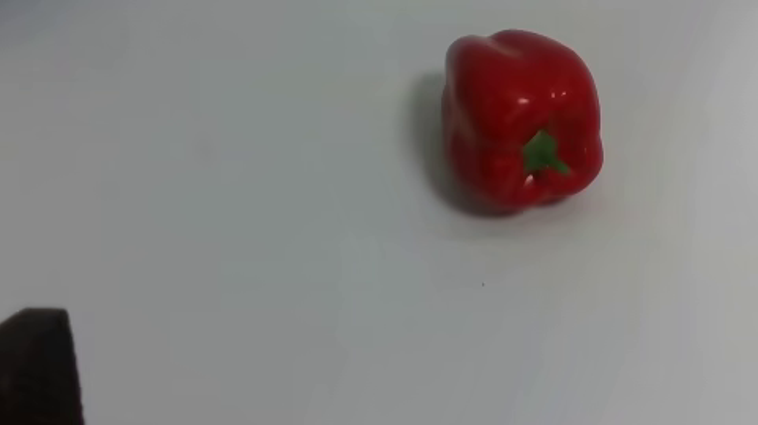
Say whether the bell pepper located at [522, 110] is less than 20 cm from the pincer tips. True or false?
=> false
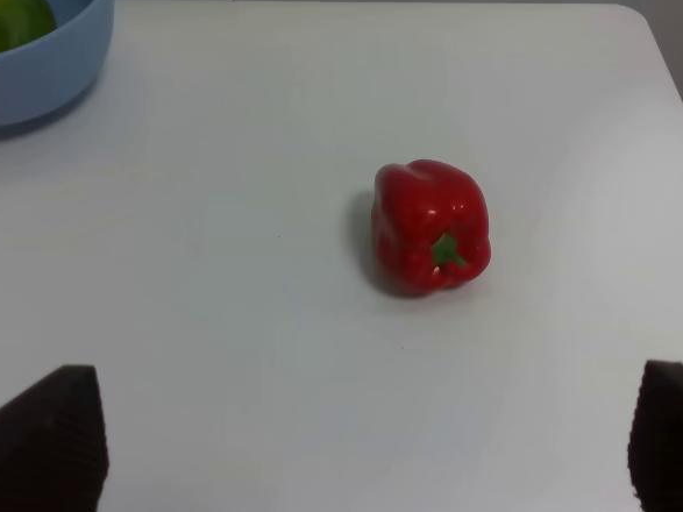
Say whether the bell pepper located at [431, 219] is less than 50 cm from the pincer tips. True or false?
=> true
